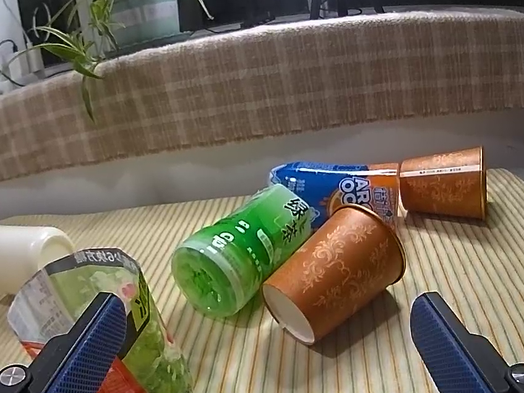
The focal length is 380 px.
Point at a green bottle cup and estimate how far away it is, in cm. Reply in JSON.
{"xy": [241, 255], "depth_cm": 26.4}
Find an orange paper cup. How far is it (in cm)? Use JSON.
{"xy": [335, 275], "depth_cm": 22.8}
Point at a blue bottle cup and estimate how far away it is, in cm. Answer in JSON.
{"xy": [326, 181], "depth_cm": 34.0}
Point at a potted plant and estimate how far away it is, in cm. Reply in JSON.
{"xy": [140, 4], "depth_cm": 52.1}
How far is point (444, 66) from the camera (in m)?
0.417
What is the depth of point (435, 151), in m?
0.468
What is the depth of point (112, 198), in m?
0.530
